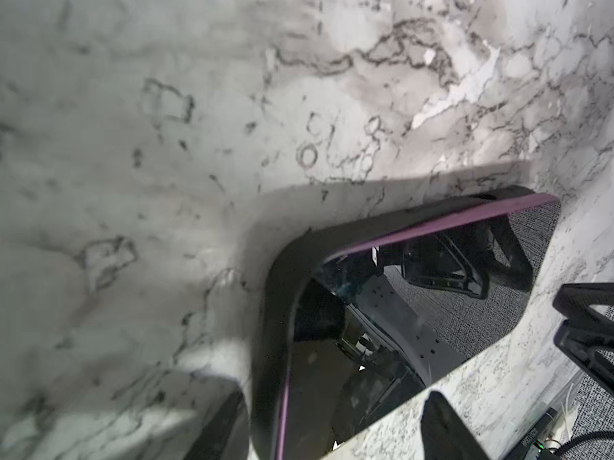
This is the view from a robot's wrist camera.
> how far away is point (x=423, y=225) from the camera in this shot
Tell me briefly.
Estimated at 101 millimeters.
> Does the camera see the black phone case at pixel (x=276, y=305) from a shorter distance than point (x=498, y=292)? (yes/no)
Yes.
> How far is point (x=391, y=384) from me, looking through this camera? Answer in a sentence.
I'd estimate 120 millimeters.
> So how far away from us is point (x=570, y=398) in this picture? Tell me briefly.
About 538 millimeters.
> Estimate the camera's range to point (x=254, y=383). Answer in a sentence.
The camera is 100 millimeters from point (x=254, y=383).
